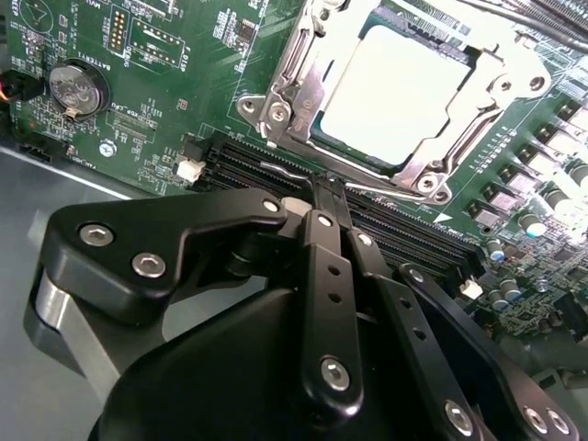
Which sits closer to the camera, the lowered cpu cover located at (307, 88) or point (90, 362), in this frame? point (90, 362)
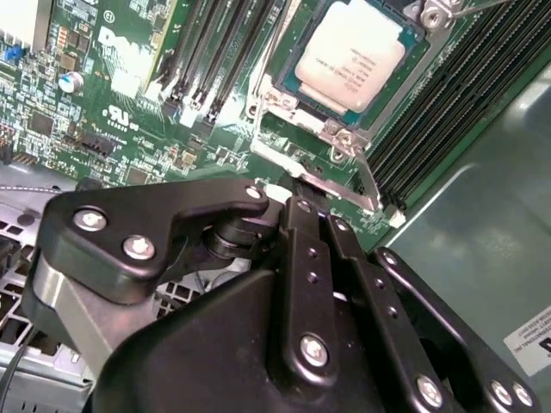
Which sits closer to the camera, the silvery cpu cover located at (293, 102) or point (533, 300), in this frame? point (533, 300)
